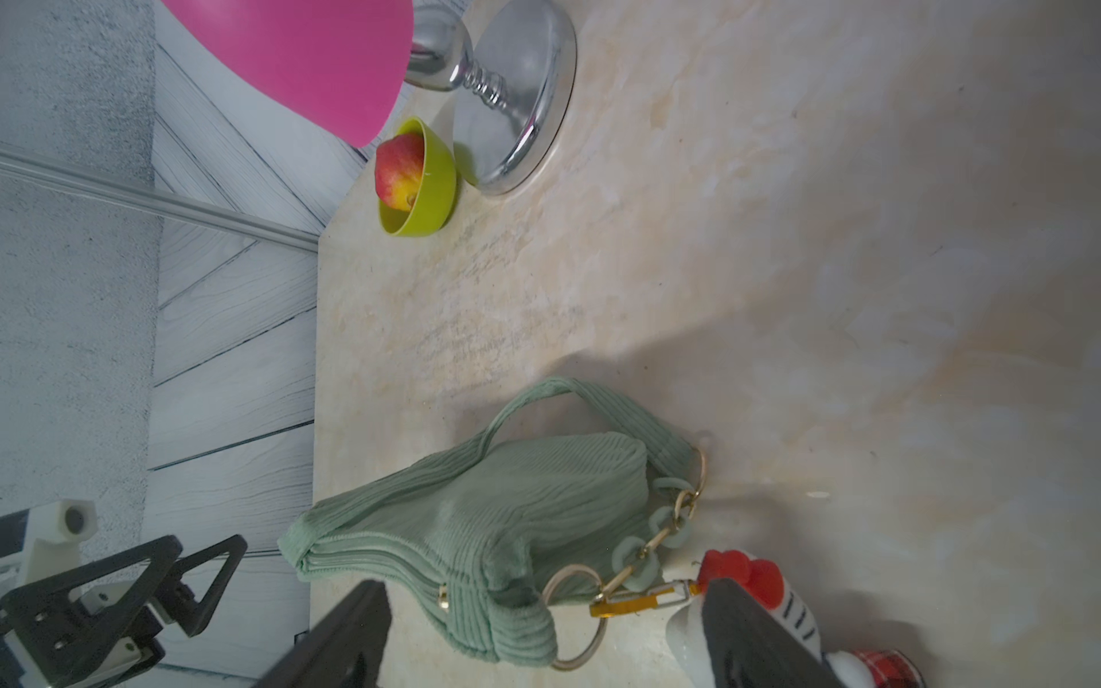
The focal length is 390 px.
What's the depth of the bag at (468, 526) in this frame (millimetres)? 156 millimetres.
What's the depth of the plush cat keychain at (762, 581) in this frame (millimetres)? 152 millimetres.
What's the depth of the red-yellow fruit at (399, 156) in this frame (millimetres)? 375 millimetres.
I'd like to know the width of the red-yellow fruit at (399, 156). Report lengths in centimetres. 4.9 centimetres.
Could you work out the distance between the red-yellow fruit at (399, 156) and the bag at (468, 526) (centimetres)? 34.9 centimetres.
